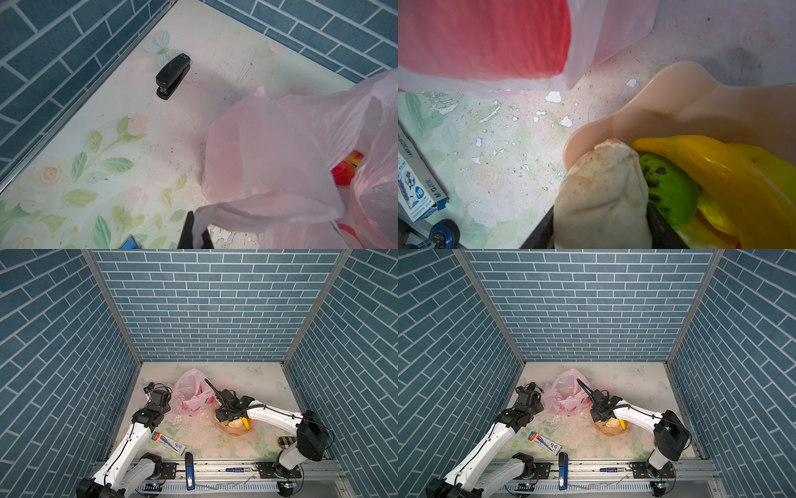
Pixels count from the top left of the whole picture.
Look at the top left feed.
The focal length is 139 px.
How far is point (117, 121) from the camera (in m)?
0.284
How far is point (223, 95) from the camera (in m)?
0.335
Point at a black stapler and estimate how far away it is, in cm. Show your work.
Position in the image: (171, 75)
Edge pixels: (157, 95), (185, 54)
Apparent size = √((185 − 157)² + (95 − 54)²) = 50 px
Actual size ≈ 10.7 cm
Distance = focal length × actual size / apparent size = 139 × 10.7 / 50 = 29.7 cm
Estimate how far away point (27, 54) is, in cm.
22.4
